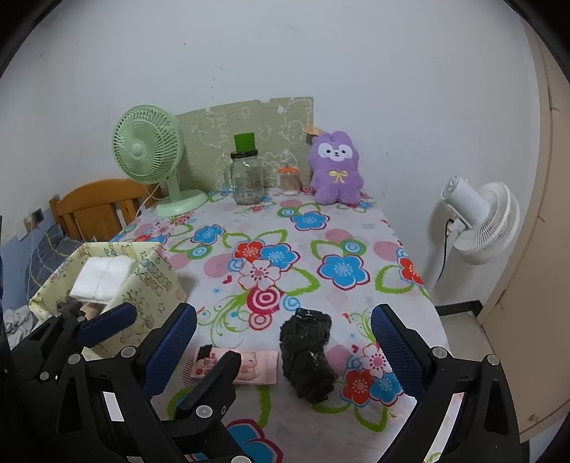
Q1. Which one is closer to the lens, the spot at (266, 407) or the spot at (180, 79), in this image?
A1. spot at (266, 407)

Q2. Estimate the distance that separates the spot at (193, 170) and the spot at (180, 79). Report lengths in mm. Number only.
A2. 332

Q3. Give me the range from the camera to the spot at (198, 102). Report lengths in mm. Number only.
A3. 549

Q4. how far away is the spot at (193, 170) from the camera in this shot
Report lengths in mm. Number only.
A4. 677

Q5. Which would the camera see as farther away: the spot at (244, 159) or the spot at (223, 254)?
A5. spot at (244, 159)

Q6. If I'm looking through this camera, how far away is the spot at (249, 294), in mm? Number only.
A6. 298

